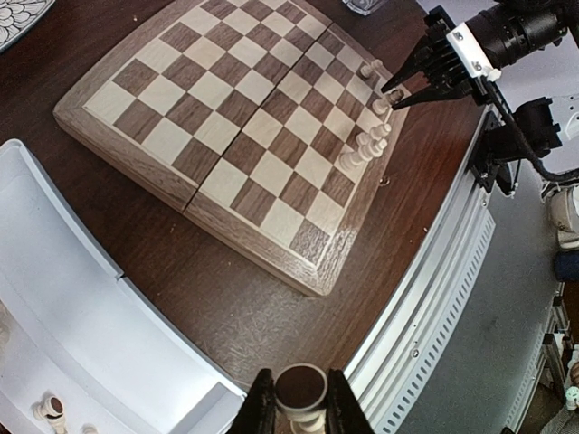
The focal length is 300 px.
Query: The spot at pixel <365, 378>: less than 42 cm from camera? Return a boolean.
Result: true
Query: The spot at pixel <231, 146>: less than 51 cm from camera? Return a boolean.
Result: true
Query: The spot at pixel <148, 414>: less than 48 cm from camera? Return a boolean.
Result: true
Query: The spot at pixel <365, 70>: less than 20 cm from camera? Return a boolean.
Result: false
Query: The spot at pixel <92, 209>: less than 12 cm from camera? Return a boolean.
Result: false
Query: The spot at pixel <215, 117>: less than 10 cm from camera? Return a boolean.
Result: false
